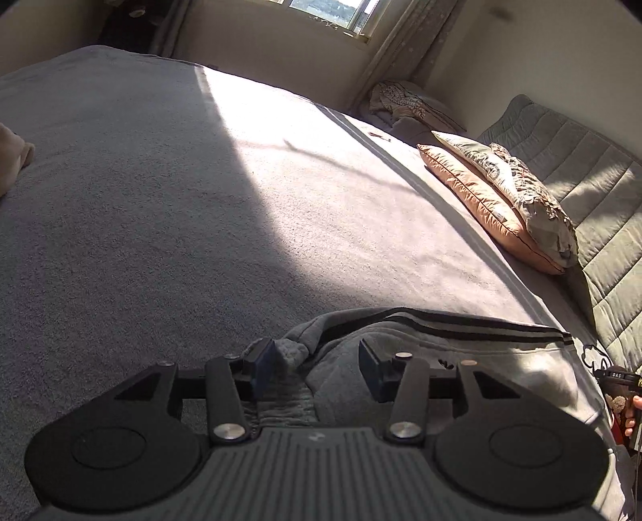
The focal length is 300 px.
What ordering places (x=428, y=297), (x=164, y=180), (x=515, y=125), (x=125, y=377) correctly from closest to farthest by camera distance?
(x=125, y=377), (x=164, y=180), (x=428, y=297), (x=515, y=125)

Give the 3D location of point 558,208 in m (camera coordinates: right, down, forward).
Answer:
(0.729, -0.190, 0.661)

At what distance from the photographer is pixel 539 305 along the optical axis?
57.7cm

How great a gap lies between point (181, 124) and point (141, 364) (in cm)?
47.0

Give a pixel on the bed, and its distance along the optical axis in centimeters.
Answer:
[161,200], 29.1 centimeters

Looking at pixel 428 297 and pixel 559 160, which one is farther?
pixel 559 160

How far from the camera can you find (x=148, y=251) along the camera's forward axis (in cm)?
23.6

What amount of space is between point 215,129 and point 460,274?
1.729 ft

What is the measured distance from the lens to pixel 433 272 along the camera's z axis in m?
0.436

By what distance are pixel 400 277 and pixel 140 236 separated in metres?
0.313

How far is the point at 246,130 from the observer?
561mm

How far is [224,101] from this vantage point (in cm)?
67.3

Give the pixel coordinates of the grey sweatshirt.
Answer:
[495, 360]

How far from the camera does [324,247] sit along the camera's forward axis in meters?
0.356

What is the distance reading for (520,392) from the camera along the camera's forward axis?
68mm

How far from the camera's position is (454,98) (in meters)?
1.796

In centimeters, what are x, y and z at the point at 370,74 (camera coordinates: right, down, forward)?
(40.4, -145.3, 183.0)

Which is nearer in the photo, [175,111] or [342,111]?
[175,111]

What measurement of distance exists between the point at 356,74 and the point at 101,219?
229.2 centimetres
